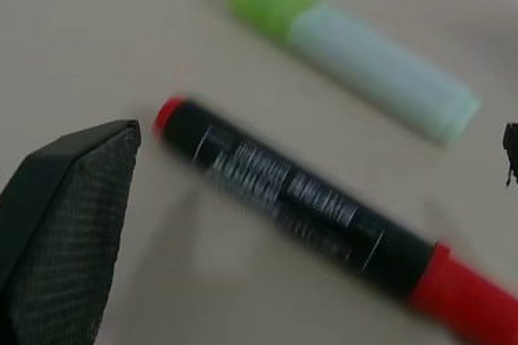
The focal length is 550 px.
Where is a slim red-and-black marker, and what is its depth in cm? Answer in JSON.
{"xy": [416, 270], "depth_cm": 12.5}
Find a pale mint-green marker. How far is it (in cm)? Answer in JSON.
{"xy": [323, 35], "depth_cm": 17.6}
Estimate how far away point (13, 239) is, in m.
0.06
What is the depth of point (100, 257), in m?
0.08
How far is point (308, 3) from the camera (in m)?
0.18
